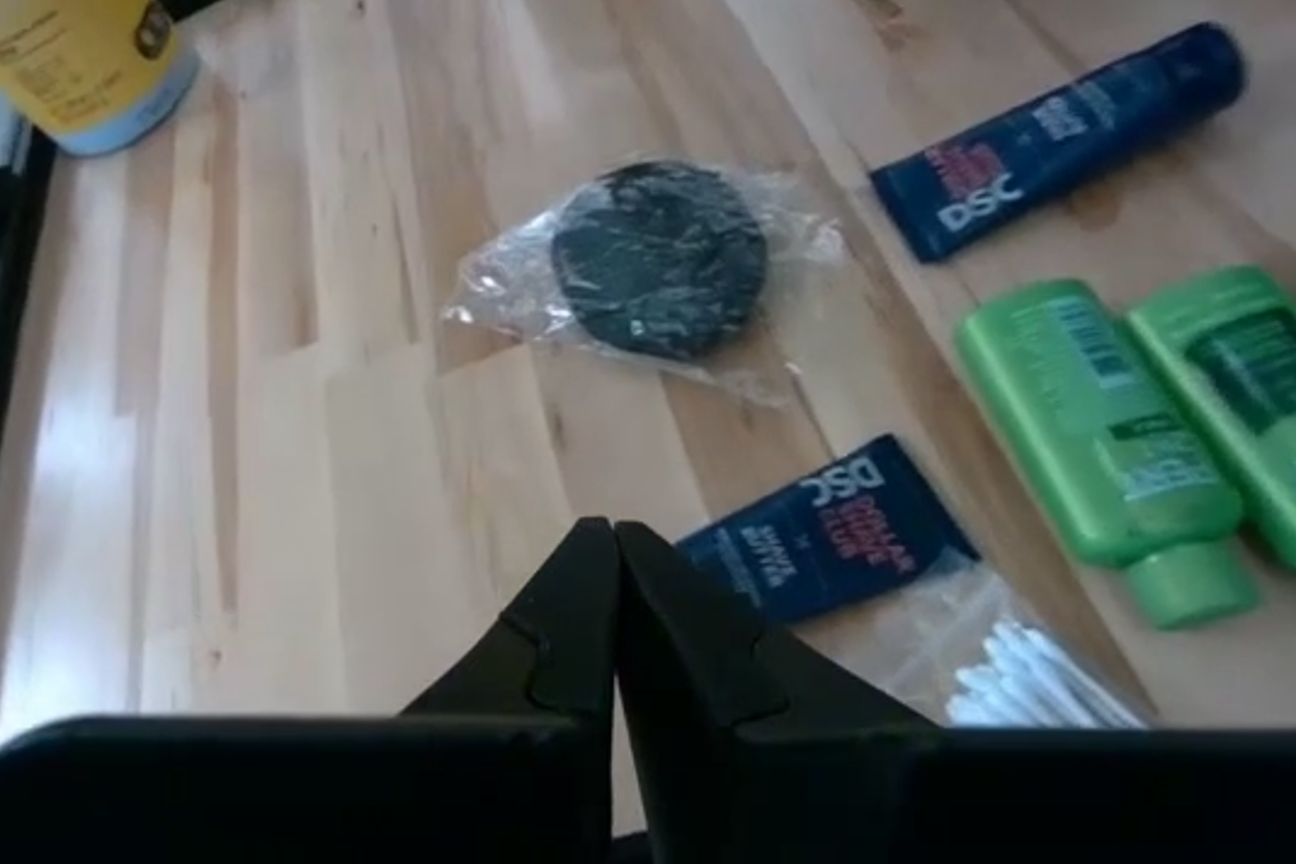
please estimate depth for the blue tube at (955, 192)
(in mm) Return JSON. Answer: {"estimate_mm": 264}
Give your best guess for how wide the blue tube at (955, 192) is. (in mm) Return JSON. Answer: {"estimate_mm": 31}
